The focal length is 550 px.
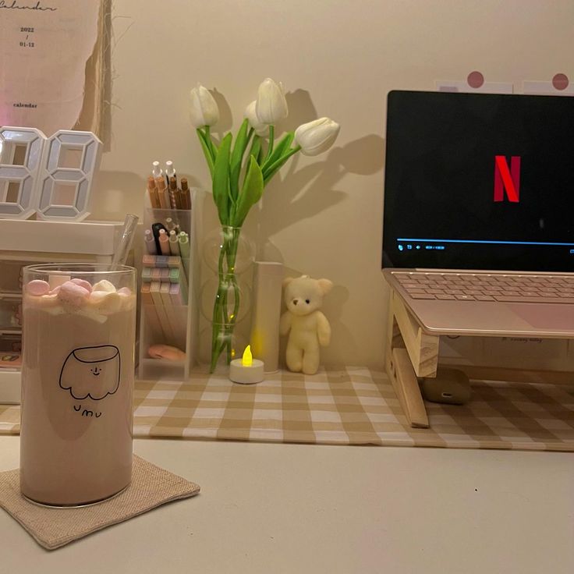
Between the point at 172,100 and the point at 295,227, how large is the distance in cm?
32

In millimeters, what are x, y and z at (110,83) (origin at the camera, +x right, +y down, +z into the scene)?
(-323, -373, 1014)

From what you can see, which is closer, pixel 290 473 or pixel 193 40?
pixel 290 473

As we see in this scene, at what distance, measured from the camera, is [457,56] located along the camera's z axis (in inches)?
40.3

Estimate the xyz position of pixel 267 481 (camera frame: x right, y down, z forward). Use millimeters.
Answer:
(-19, 189, 539)

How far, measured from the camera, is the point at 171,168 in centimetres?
90

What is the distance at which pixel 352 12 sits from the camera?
1016 mm

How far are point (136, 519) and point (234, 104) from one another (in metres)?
0.78

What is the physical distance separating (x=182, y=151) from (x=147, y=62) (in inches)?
6.8

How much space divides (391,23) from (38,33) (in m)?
0.64

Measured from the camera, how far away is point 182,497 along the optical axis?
0.49 m

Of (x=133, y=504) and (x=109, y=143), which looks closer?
(x=133, y=504)

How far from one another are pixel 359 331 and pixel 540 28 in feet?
2.15

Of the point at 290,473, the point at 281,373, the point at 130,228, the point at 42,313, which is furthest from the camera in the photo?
the point at 281,373

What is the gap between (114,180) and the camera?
103 centimetres

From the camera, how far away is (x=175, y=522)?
0.45 metres

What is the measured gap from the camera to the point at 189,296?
902mm

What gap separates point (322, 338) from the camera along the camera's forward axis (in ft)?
3.22

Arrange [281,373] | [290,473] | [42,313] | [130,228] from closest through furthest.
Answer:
1. [42,313]
2. [290,473]
3. [130,228]
4. [281,373]

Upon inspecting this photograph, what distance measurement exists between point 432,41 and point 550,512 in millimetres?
841

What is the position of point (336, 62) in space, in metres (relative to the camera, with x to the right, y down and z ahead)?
(0.09, -0.41, 1.02)

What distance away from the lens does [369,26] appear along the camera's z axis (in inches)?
40.1

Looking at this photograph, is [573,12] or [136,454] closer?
[136,454]
